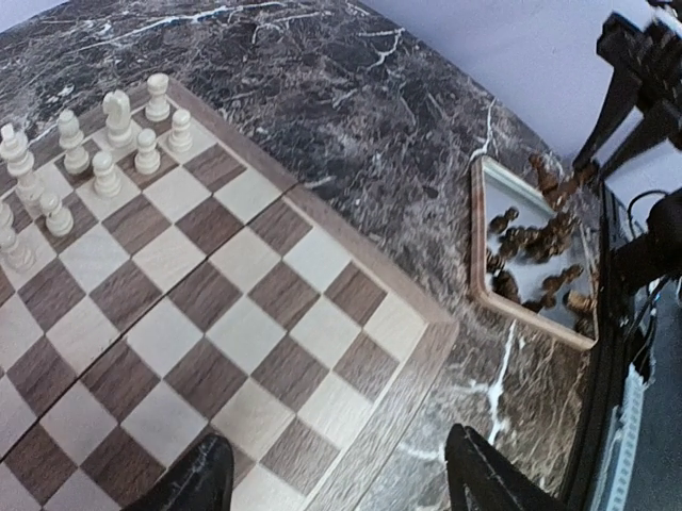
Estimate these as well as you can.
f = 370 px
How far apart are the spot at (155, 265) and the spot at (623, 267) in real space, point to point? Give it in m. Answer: 0.502
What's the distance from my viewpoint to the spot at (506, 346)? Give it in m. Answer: 0.268
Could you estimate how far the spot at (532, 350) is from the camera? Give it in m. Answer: 0.276
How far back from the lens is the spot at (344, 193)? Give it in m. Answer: 0.277
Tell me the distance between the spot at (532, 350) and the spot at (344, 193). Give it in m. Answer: 0.208
